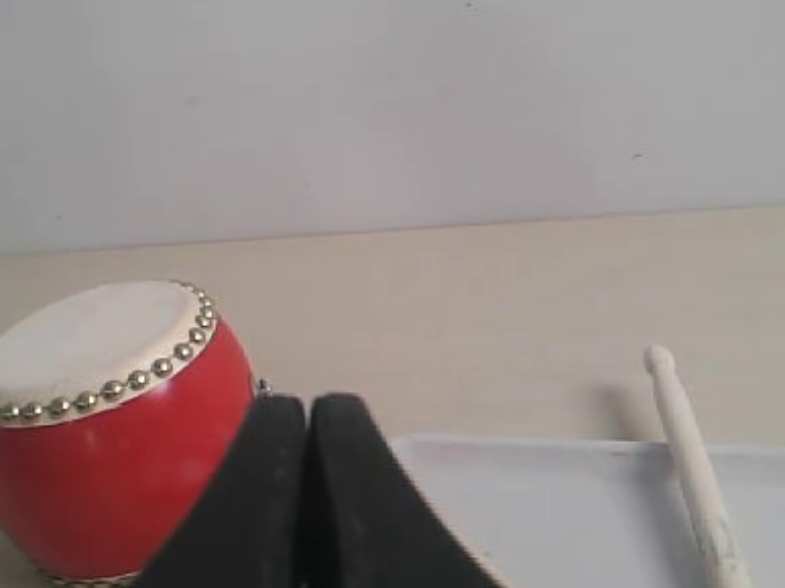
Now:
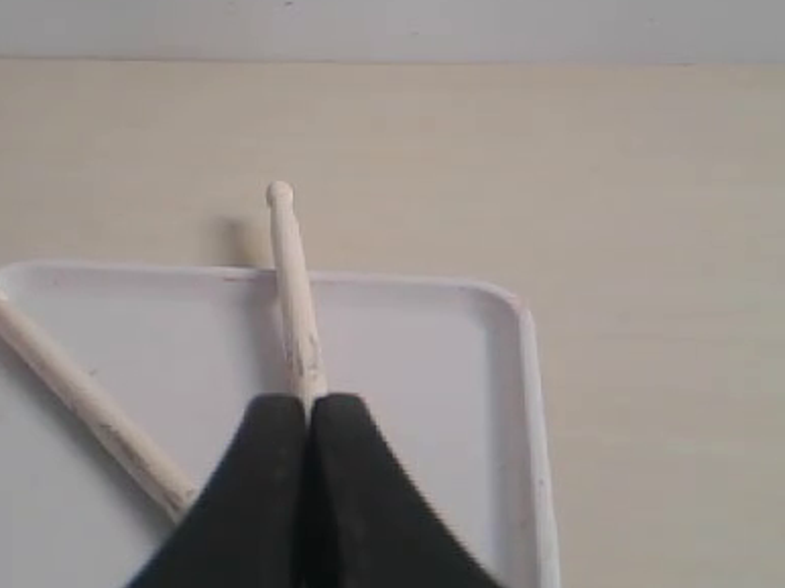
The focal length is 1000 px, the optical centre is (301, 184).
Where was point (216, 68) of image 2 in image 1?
[567, 227]
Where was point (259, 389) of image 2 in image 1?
[666, 578]
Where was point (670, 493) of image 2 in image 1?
out of view
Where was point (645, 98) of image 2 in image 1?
out of view
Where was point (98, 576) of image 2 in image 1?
out of view
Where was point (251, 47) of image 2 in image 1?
[602, 204]
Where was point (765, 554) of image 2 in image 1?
out of view
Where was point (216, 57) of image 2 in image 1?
[566, 217]
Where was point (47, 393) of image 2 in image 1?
hidden
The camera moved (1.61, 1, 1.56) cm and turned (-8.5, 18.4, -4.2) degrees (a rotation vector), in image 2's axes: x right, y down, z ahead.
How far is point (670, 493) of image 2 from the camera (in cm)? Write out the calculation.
Same point in image 1: out of view, so can't triangulate
Depth ≈ 35.3 cm
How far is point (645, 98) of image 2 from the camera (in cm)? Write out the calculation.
Same point in image 1: out of view, so can't triangulate
Depth ≈ 60.9 cm
